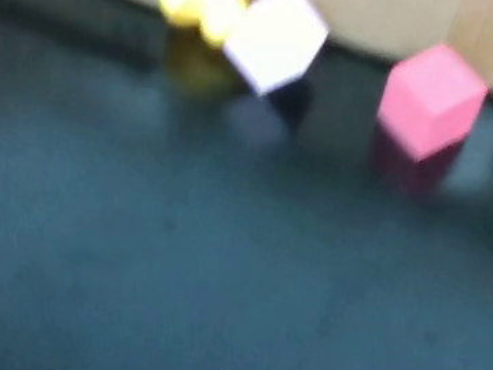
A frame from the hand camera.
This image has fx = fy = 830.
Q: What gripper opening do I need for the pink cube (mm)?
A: 57 mm
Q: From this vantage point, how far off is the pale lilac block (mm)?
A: 464 mm
